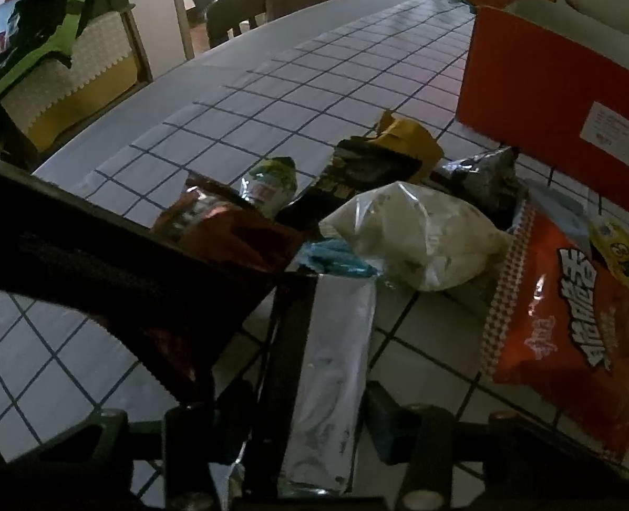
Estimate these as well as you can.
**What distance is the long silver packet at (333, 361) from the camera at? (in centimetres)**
13.1 centimetres

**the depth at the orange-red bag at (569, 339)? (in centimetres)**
13.3 centimetres

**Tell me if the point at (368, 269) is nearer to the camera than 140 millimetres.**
no

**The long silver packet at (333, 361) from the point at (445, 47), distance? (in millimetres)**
468 millimetres

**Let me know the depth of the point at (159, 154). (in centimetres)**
29.0 centimetres

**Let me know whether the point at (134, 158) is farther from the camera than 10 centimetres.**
yes

